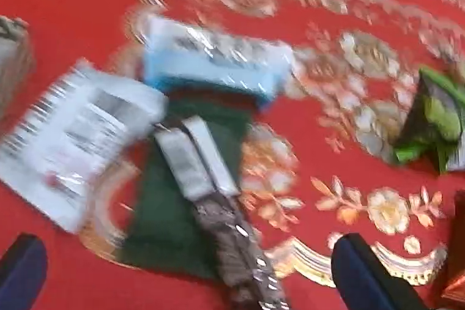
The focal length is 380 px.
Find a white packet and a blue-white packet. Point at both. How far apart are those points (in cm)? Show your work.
White packet: pixel (89, 115), depth ≈ 17.9 cm
Blue-white packet: pixel (181, 54), depth ≈ 20.3 cm
Offset in the image plane ≈ 5.6 cm
Depth offset = 20.3 − 17.9 = 2.4 cm
Straight-line distance = √(offset in the image plane² + depth offset²) = √(5.6² + 2.4²) = 6.1 cm
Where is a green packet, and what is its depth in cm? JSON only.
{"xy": [443, 104], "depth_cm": 19.6}
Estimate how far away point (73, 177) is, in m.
0.164
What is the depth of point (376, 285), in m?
0.083
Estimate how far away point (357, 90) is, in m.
0.246
